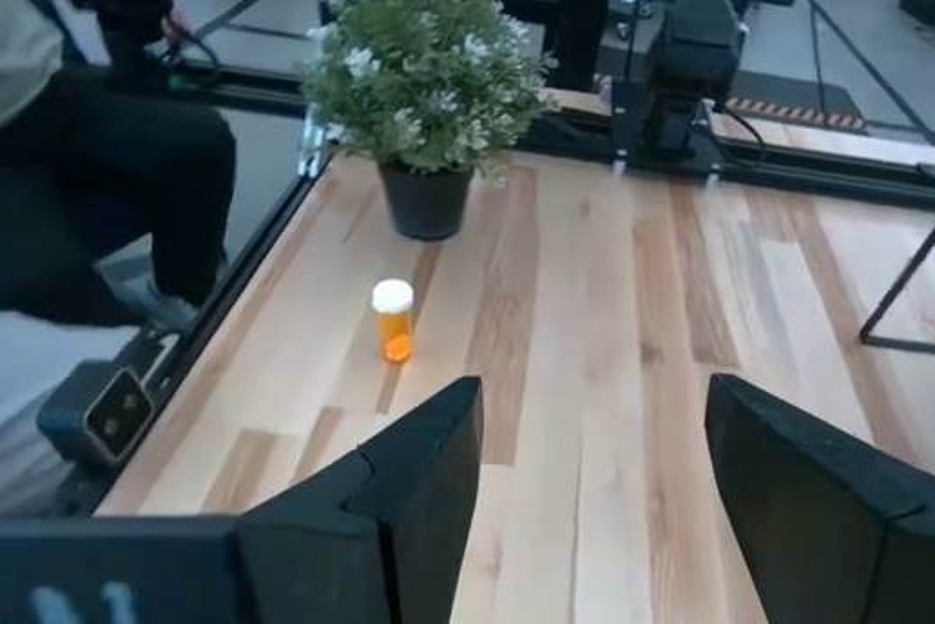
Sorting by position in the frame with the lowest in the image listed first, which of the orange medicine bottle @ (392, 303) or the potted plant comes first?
the orange medicine bottle
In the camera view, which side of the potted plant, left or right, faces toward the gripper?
right
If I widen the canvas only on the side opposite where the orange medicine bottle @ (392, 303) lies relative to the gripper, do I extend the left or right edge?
right
